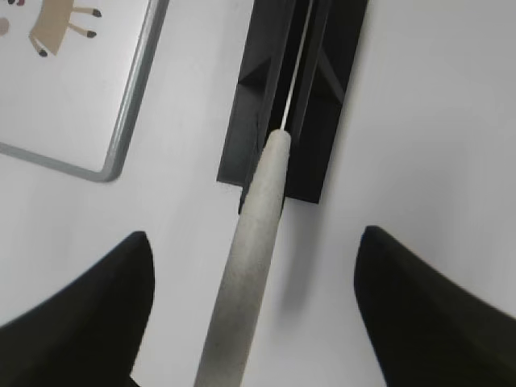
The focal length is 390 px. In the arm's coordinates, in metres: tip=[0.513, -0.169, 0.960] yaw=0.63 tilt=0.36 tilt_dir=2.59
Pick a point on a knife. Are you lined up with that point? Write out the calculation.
Knife: at (247, 282)
Going straight down, the gripper lands at: (266, 234)
Offset right in the image ≈ -0.007 m
Offset up in the image ≈ -0.018 m
Image right, in the arm's axes = (cos(yaw), sin(yaw)) = (cos(0.63), sin(0.63)) = (0.808, 0.589)
Image up, in the arm's axes = (-sin(yaw), cos(yaw)) = (-0.589, 0.808)
Move = offset right × image right + offset up × image up = -0.007 × (0.808, 0.589) + (-0.018) × (-0.589, 0.808) = (0.005, -0.019) m
Goal = tip + move = (0.513, -0.169) + (0.005, -0.019) = (0.518, -0.188) m
Length of the move = √(0.005² + (-0.019)²) = 0.01965 m
Lined up (within 0.02 m)? 0.01965 < 0.02, so yes
